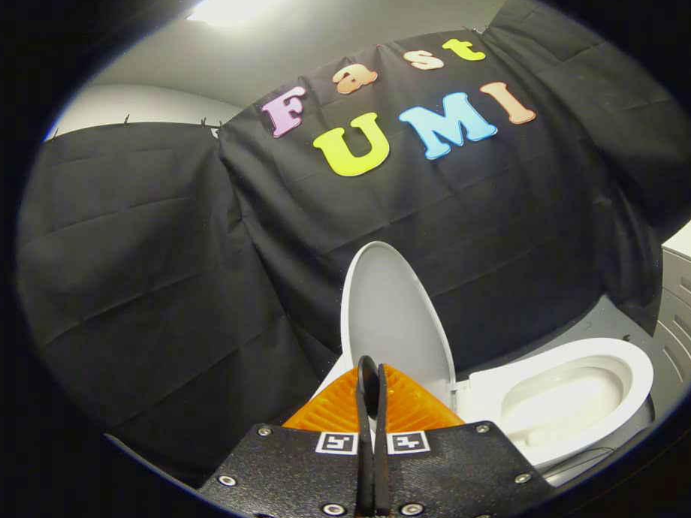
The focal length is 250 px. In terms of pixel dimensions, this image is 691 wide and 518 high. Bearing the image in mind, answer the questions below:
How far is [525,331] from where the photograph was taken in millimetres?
884

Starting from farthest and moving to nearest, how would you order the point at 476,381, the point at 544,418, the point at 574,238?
the point at 574,238 > the point at 476,381 > the point at 544,418

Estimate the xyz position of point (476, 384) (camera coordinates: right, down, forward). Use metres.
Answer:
(0.278, 0.318, 0.415)

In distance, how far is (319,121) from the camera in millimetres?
974

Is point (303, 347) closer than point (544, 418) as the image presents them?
No

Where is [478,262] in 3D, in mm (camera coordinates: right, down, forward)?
(537, 14, 899)

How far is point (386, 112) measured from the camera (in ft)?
2.928

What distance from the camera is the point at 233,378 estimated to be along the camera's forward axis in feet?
2.601

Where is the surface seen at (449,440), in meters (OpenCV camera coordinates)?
(0.035, 0.076, 0.059)

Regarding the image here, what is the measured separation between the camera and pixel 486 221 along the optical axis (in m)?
0.864

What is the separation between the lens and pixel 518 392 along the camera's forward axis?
1.115 ft

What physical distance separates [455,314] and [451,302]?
73mm

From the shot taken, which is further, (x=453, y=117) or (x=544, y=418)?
(x=453, y=117)

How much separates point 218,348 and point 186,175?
88.7 cm

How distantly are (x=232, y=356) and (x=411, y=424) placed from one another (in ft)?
3.174

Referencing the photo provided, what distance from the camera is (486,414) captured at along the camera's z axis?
12.64 inches

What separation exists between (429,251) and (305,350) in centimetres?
78.9

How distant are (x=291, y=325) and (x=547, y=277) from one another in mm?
1225

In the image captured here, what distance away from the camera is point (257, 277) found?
1.088m

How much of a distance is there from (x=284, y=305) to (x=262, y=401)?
1.743 feet

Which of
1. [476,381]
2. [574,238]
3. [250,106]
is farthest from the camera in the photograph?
[250,106]

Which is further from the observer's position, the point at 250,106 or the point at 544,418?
the point at 250,106

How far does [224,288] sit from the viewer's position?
940 mm
